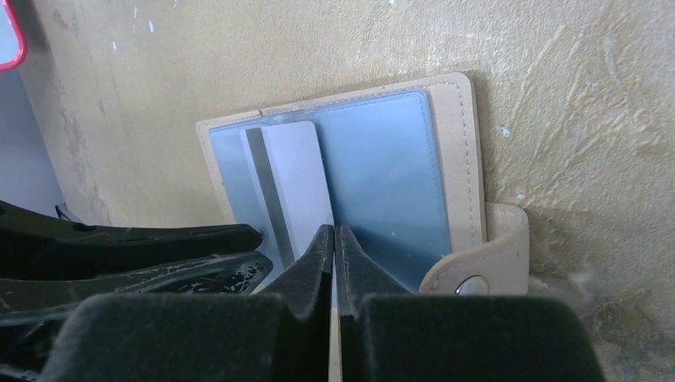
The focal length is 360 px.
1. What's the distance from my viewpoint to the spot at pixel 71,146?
around 463 millimeters
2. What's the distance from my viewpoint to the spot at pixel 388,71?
around 124 millimeters
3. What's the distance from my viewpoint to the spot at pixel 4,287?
around 123 millimeters
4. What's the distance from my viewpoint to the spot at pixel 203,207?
around 252 millimeters
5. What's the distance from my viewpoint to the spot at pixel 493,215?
around 112 millimeters
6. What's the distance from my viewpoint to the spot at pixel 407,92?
around 117 millimeters
